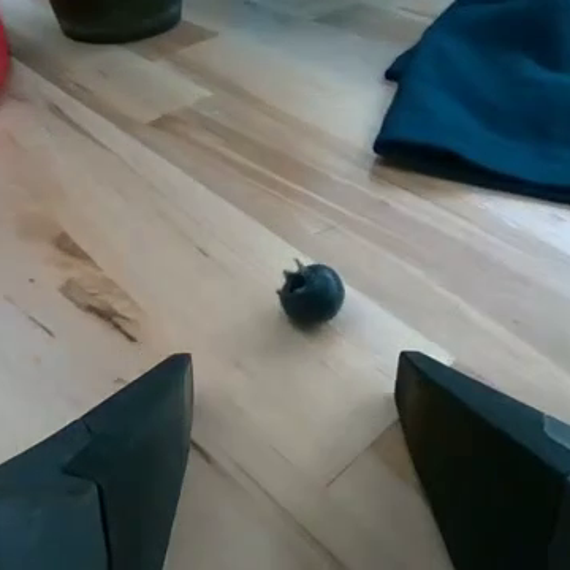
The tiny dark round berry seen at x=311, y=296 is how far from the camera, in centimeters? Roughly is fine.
Roughly 12 centimeters
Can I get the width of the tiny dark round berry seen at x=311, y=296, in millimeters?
Roughly 14 millimeters
